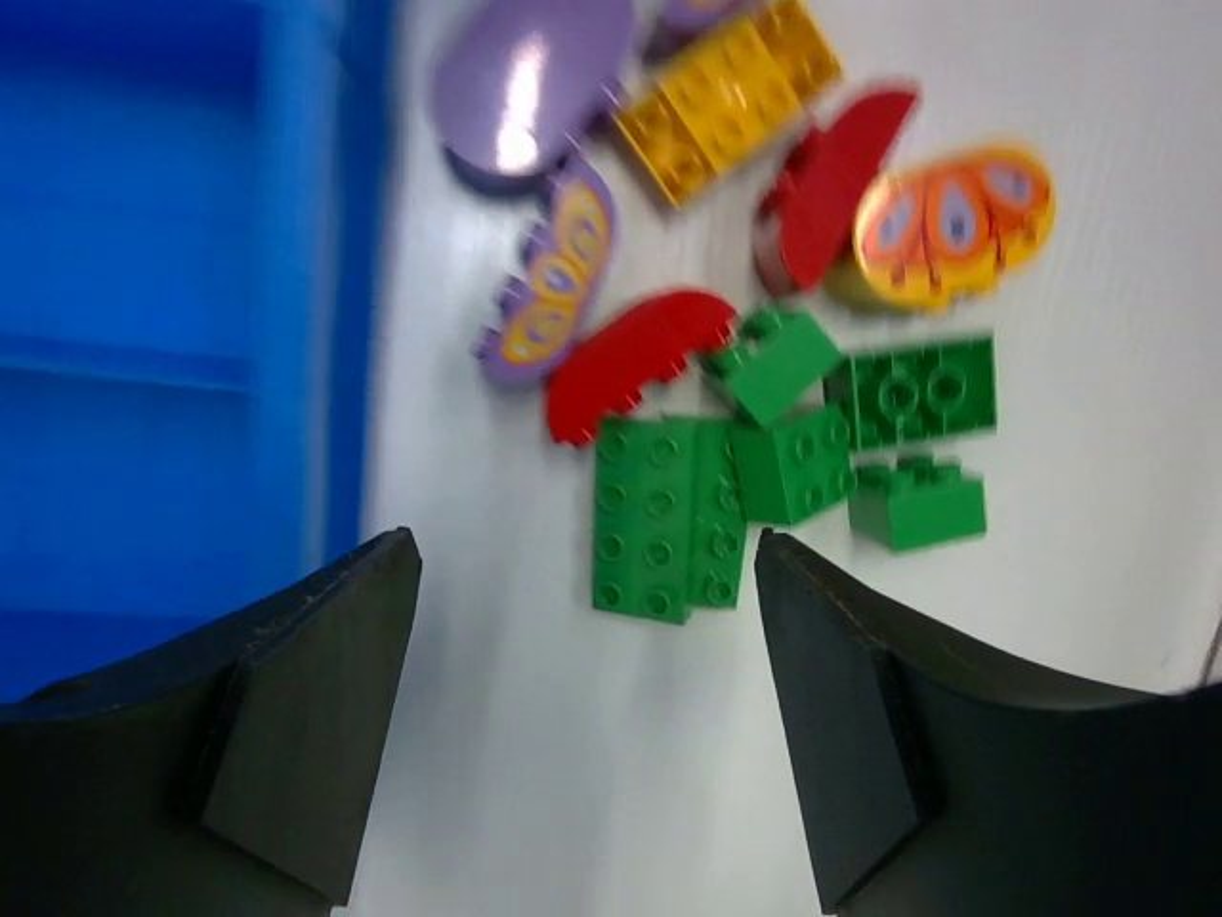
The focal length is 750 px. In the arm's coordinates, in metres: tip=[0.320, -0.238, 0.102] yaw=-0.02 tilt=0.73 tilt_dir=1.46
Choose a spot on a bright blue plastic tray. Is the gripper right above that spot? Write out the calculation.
Bright blue plastic tray: pixel (193, 144)
Where the gripper would land: (573, 476)
Offset right in the picture ≈ -0.105 m
Offset up in the picture ≈ 0.099 m
Picture right, in the arm's axes = (cos(yaw), sin(yaw)) = (cos(-0.02), sin(-0.02)) = (1.000, -0.020)
Picture up, in the arm's axes = (-sin(yaw), cos(yaw)) = (0.020, 1.000)
Move = offset right × picture right + offset up × picture up = -0.105 × (1.000, -0.020) + 0.099 × (0.020, 1.000) = (-0.103, 0.101) m
Goal = tip + move = (0.320, -0.238) + (-0.103, 0.101) = (0.217, -0.137) m
Length of the move = √((-0.103)² + 0.101²) = 0.144 m
Lined up (within 0.02 m)? 0.144 ≥ 0.02, so no
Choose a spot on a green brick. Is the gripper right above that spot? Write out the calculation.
Green brick: pixel (913, 505)
Where the gripper would land: (573, 476)
Offset right in the picture ≈ 0.103 m
Offset up in the picture ≈ -0.008 m
Picture right, in the arm's axes = (cos(yaw), sin(yaw)) = (cos(-0.02), sin(-0.02)) = (1.000, -0.020)
Picture up, in the arm's axes = (-sin(yaw), cos(yaw)) = (0.020, 1.000)
Move = offset right × picture right + offset up × picture up = 0.103 × (1.000, -0.020) + (-0.008) × (0.020, 1.000) = (0.103, -0.010) m
Goal = tip + move = (0.320, -0.238) + (0.103, -0.010) = (0.423, -0.248) m
Length of the move = √(0.103² + (-0.010)²) = 0.103 m
Lined up (within 0.02 m)? 0.103 ≥ 0.02, so no
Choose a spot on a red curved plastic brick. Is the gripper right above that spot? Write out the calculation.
Red curved plastic brick: pixel (642, 348)
Where the gripper would land: (573, 476)
Offset right in the picture ≈ 0.019 m
Offset up in the picture ≈ 0.040 m
Picture right, in the arm's axes = (cos(yaw), sin(yaw)) = (cos(-0.02), sin(-0.02)) = (1.000, -0.020)
Picture up, in the arm's axes = (-sin(yaw), cos(yaw)) = (0.020, 1.000)
Move = offset right × picture right + offset up × picture up = 0.019 × (1.000, -0.020) + 0.040 × (0.020, 1.000) = (0.020, 0.040) m
Goal = tip + move = (0.320, -0.238) + (0.020, 0.040) = (0.340, -0.198) m
Length of the move = √(0.020² + 0.040²) = 0.045 m
Lined up (within 0.02 m)? 0.045 ≥ 0.02, so no
